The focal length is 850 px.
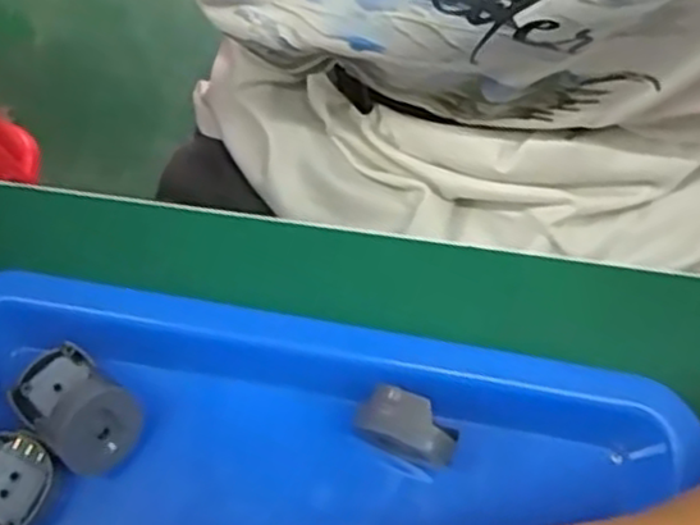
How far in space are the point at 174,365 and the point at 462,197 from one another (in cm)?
18.5

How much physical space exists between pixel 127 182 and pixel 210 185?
2.183ft

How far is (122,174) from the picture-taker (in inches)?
41.88

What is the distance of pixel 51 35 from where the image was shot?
3.609 feet

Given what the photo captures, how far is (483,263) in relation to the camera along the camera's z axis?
289 mm

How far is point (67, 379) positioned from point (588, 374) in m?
0.152

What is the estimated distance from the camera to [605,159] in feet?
1.192

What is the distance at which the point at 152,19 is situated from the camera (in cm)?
112.9

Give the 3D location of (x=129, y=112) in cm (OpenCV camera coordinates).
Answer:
(-28.8, -19.7, 110.0)

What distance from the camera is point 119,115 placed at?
1096 mm

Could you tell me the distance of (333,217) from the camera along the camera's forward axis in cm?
40.5

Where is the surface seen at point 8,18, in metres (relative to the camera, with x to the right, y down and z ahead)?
(-0.448, -0.319, 1.096)

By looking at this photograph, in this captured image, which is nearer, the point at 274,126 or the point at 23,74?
the point at 274,126

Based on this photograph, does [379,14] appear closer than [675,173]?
Yes

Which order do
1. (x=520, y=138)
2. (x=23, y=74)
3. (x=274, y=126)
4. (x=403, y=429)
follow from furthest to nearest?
(x=23, y=74)
(x=274, y=126)
(x=520, y=138)
(x=403, y=429)

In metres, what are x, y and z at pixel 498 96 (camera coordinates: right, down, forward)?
(0.056, -0.063, 0.324)

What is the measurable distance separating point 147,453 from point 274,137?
0.194 meters

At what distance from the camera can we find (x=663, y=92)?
0.300 m

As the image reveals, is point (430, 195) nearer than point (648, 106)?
No

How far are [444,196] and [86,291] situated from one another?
193 mm

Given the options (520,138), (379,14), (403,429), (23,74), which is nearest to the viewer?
(403,429)

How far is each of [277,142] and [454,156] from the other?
8.6 cm

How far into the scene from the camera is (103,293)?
0.822 ft
